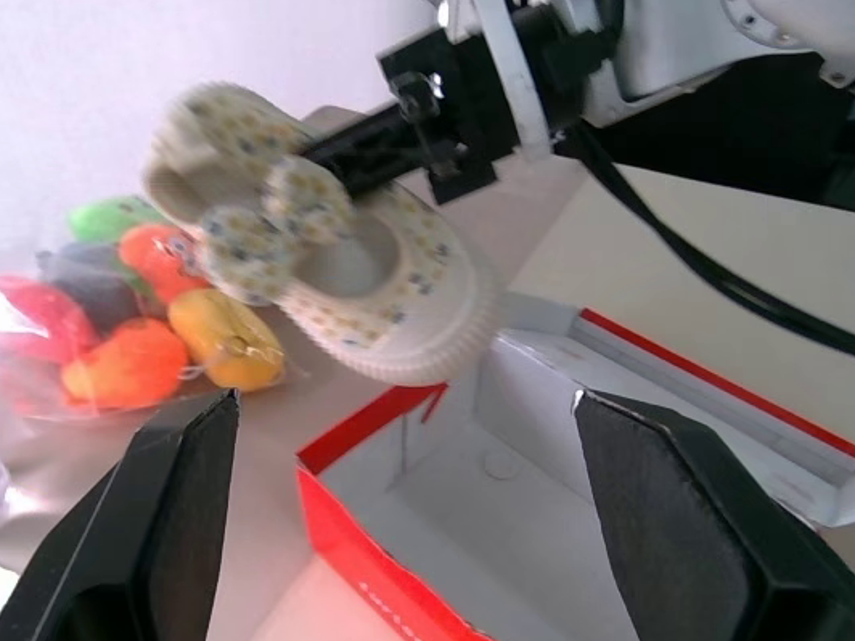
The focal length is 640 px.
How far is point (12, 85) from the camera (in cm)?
57.1
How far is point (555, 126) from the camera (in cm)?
21.2
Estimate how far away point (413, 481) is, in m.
0.355
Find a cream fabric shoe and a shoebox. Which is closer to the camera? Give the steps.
Cream fabric shoe: pixel (373, 275), depth ≈ 24.7 cm
Shoebox: pixel (687, 530), depth ≈ 7.1 cm
Compare the depths: 7.1 < 24.7
Closer: shoebox
